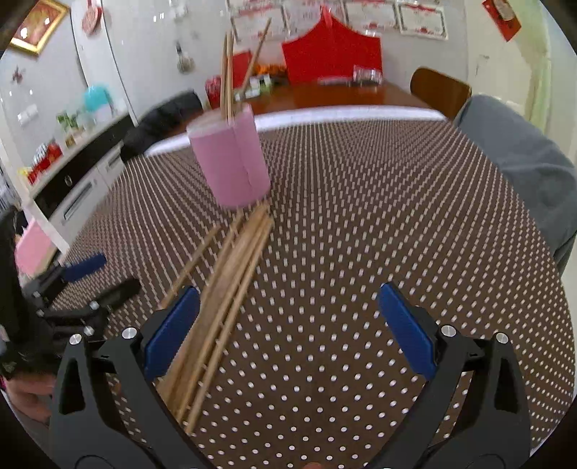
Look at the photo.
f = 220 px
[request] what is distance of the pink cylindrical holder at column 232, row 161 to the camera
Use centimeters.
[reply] 23.4 cm or so.
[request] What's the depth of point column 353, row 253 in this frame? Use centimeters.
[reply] The camera is 20.2 cm from point column 353, row 253.
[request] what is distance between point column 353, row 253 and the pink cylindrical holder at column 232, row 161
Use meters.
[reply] Roughly 0.159 m.
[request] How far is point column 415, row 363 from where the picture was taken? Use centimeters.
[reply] About 6.3 cm from the camera.
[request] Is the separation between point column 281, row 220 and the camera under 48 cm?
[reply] Yep
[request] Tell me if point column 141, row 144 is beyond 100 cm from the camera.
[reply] Nope
